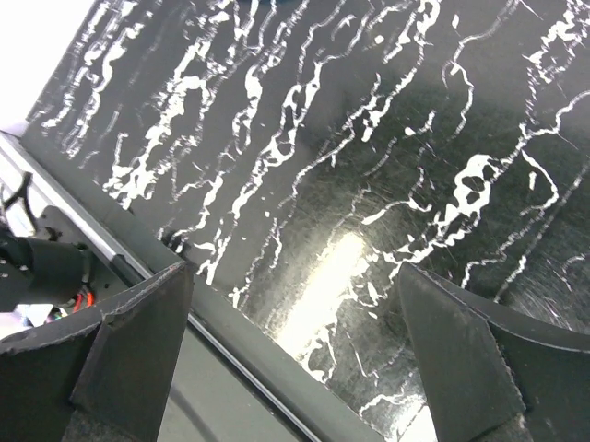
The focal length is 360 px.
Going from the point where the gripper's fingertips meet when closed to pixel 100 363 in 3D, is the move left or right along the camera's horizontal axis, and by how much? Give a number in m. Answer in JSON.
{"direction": "left", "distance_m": 0.043}

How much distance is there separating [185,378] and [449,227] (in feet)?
0.81

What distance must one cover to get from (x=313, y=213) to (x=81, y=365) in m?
0.23

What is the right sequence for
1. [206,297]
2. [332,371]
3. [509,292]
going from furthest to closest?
[206,297], [332,371], [509,292]

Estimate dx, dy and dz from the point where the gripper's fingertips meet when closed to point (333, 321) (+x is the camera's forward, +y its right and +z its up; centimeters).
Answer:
(12.2, 2.8, -5.3)

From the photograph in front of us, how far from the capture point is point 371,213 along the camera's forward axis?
27.6 cm

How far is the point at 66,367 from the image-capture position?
0.07m

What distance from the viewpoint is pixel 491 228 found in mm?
241

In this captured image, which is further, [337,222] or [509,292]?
[337,222]

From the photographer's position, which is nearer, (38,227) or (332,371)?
(332,371)

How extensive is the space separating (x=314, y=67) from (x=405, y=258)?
7.38 inches

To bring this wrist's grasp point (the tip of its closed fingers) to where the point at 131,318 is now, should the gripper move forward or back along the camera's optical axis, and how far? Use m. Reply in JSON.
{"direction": "back", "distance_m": 0.054}

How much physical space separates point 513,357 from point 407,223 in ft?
0.65

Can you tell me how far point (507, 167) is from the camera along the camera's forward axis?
0.802 ft

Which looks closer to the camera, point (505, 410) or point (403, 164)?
point (505, 410)

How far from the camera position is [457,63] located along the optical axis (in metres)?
0.27

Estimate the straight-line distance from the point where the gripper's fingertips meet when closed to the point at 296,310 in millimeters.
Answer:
144

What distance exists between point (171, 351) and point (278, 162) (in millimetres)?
218

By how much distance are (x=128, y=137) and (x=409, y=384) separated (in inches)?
14.62

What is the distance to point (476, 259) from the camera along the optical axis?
0.791 feet

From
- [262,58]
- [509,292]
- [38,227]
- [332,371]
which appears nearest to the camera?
[509,292]

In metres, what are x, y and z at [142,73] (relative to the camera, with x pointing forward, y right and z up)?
(0.415, -0.181, 0.176)

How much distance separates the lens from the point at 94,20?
47.4cm

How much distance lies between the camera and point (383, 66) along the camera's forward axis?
0.30 meters

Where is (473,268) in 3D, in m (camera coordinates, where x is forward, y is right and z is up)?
(0.241, 0.117, -0.029)

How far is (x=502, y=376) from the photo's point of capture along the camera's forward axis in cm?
7.5

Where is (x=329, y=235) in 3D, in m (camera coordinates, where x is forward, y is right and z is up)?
(0.286, 0.024, -0.008)
